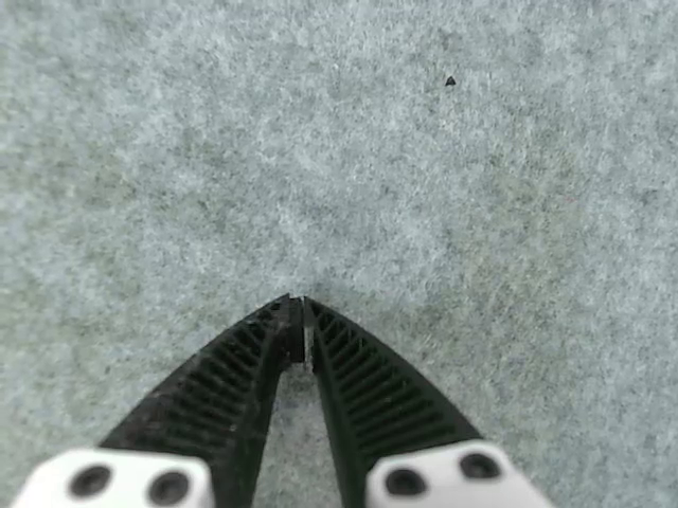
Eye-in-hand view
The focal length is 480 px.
More than 27cm between the camera and point x=367, y=238? Answer yes or no.
no

Say the depth of point x=644, y=427.
approximately 16.5cm

please estimate depth for point x=180, y=438
approximately 8.5cm

Distance of point x=554, y=348 from the lens?
approximately 15.6cm

